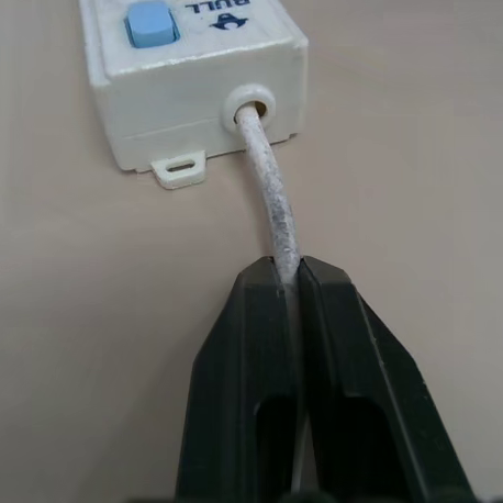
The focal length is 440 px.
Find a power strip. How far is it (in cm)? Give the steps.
Location: (193, 79)
Edges: (89, 76), (308, 49)
Size in the image = sqrt((308 - 89)^2 + (76 - 49)^2) = 221 px
Physical size: about 5.7 cm
Depth = focal length * physical size / size in the image = 440 * 5.7 / 221 = 11.3 cm
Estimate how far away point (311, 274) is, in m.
0.08
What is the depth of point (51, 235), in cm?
11.6
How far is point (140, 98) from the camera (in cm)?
11.1
